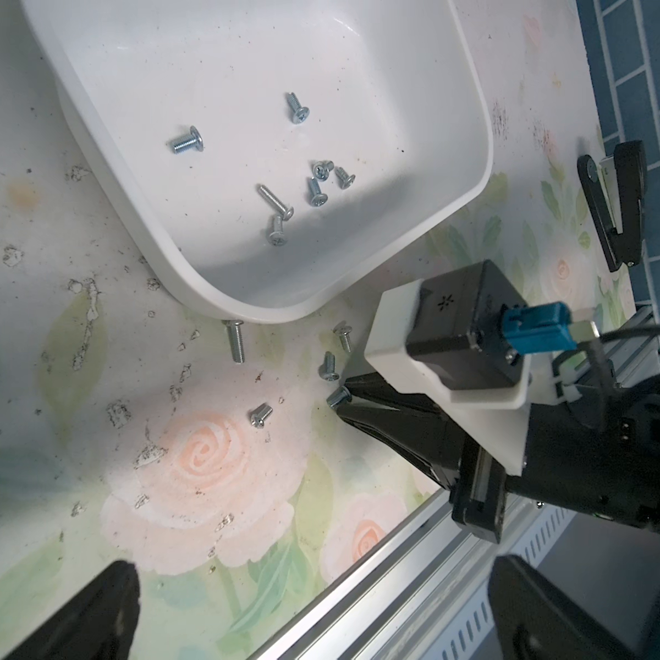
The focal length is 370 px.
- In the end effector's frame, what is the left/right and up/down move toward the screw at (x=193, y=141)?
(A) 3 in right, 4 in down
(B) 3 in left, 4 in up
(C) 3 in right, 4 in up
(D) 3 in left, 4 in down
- B
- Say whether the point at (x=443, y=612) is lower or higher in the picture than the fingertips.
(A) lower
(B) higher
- A
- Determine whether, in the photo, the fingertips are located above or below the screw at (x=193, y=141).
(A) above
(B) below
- B
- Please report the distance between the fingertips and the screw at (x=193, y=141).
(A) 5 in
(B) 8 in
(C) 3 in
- B
